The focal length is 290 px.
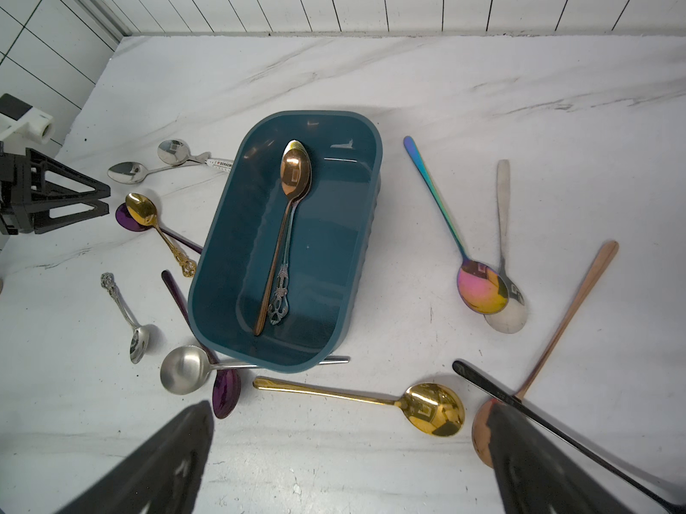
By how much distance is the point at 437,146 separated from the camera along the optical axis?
329 mm

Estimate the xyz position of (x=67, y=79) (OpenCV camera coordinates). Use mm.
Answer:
(-545, -329, 580)

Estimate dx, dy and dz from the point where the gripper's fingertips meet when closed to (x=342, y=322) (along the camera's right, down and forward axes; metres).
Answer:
(-0.003, 0.000, 0.144)

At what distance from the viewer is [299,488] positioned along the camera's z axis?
273 mm

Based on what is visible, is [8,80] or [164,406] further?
[8,80]

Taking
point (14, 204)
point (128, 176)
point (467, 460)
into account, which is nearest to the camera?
point (467, 460)

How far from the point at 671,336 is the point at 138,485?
1.139 feet

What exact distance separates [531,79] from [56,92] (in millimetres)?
820

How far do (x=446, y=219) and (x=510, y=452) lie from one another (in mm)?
241

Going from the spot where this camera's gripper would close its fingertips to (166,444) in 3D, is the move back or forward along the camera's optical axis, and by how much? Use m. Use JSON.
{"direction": "back", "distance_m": 0.022}

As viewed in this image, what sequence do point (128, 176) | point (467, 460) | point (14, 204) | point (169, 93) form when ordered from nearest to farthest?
point (467, 460) → point (14, 204) → point (128, 176) → point (169, 93)

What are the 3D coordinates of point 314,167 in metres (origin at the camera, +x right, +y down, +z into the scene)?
(-0.035, -0.105, 0.364)

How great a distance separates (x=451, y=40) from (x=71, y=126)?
0.693 meters

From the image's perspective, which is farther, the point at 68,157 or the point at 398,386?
the point at 68,157

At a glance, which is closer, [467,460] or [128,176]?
[467,460]

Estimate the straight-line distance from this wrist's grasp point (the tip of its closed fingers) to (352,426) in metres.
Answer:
0.206

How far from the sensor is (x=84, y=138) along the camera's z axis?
21.35 inches

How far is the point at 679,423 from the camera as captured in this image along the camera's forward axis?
21.0cm

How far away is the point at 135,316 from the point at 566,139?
548mm

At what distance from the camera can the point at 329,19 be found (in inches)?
17.32

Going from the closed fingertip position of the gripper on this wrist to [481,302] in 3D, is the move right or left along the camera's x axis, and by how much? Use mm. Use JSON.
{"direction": "right", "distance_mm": 118}

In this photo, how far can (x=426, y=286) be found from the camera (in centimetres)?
29.0

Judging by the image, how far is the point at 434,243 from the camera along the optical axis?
299 mm

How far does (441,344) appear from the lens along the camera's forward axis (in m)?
0.272

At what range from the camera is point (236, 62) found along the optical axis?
1.568 ft

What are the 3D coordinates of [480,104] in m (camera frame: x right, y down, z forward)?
(0.159, -0.164, 0.329)

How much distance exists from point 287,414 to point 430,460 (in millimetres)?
142
